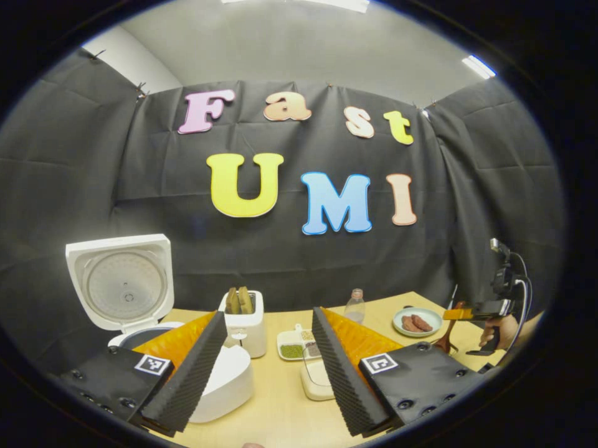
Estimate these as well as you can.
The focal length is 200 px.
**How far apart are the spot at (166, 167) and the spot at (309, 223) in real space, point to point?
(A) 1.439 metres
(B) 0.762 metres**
B

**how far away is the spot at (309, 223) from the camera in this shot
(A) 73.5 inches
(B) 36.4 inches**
B

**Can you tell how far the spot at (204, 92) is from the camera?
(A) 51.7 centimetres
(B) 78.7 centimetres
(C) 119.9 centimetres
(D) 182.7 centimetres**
B

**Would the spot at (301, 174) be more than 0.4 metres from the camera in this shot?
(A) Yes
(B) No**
A

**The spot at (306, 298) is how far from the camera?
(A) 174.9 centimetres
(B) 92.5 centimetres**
B

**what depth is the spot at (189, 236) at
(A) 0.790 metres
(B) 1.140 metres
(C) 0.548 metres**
A

